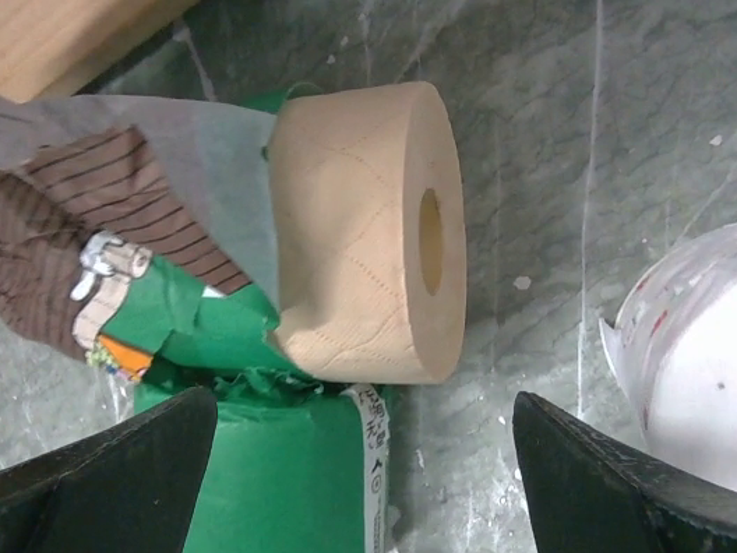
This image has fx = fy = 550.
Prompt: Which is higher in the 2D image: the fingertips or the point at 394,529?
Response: the fingertips

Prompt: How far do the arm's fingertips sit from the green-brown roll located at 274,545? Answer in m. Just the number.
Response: 0.093

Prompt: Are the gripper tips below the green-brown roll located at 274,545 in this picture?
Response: no

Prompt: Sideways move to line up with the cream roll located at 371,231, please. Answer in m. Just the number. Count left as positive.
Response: 0.006

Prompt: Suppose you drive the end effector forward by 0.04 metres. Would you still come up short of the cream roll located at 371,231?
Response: yes

